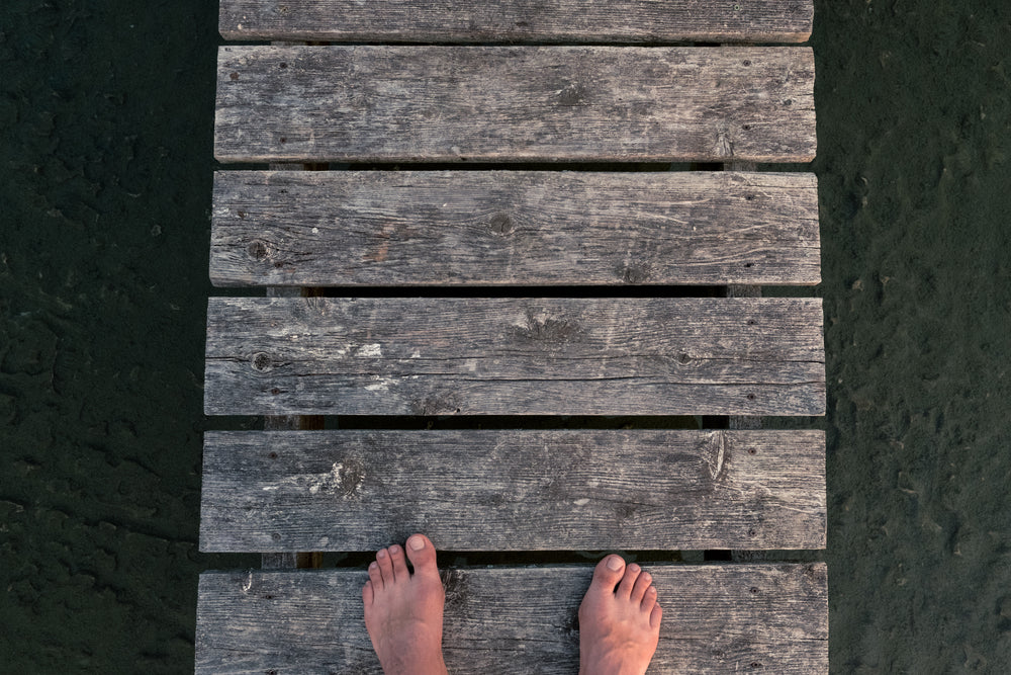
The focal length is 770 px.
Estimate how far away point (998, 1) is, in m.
1.245
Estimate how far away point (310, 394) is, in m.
0.970
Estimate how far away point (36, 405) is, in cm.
119.0
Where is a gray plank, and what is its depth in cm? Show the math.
Pixel: (513, 358)
Edges: (209, 358), (821, 358)
Span in the image = 821 − 209 = 612 px
Physical span ≈ 78.0 cm
Distance = focal length × physical span / span in the image = 770 × 78.0 / 612 = 98.1 cm
